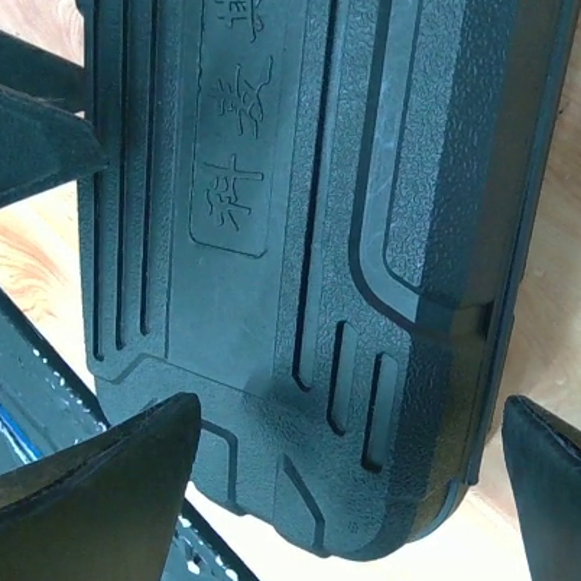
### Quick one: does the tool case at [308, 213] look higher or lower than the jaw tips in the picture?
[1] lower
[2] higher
[2]

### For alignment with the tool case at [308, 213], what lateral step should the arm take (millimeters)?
left by 9mm

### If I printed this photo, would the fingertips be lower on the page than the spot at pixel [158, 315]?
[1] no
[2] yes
[2]

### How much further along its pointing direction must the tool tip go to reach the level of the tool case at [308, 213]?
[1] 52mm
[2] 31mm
[2]

